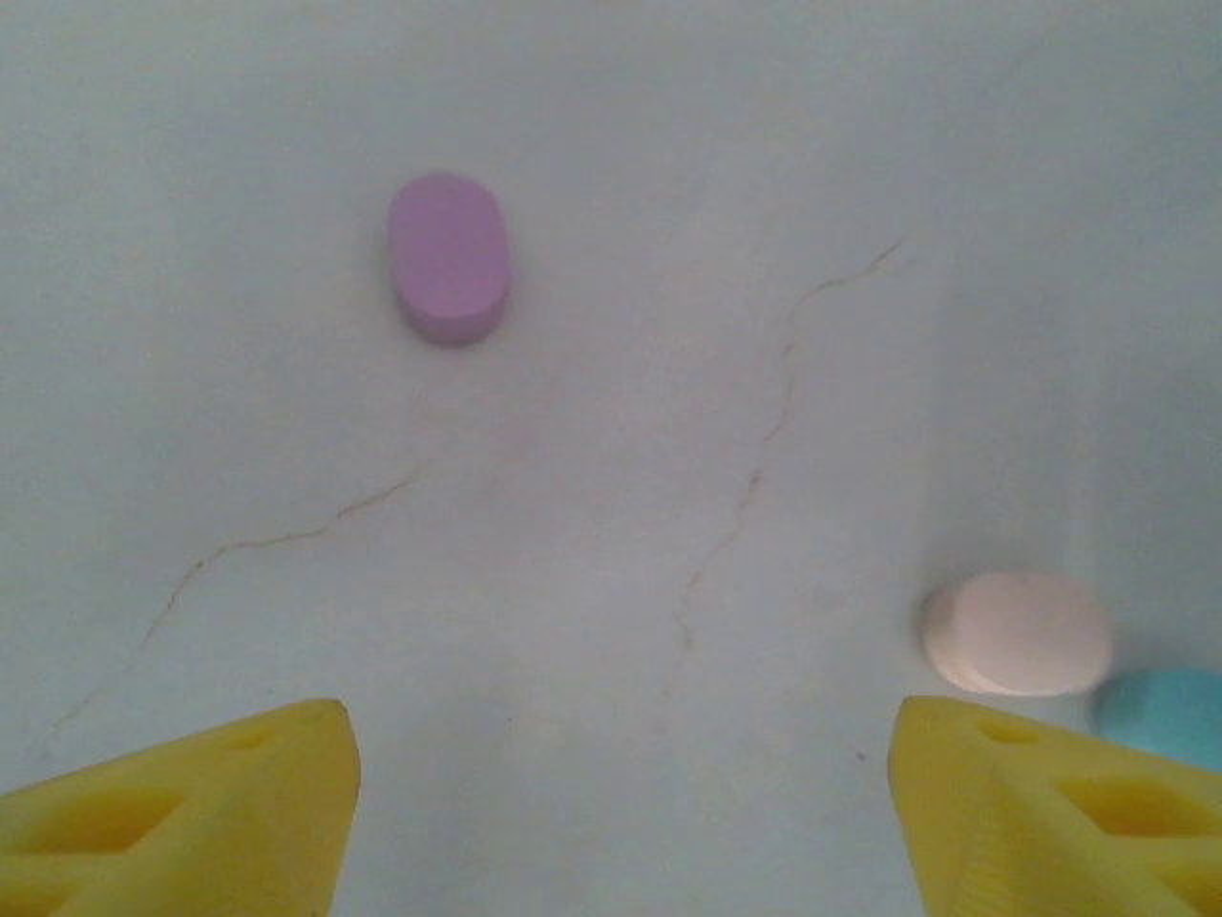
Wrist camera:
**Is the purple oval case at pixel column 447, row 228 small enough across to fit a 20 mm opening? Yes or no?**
no

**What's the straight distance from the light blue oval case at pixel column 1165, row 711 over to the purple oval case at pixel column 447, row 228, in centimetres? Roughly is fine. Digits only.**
29

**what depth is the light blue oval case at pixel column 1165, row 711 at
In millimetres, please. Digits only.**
248

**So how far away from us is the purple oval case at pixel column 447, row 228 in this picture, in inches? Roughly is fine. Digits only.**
10

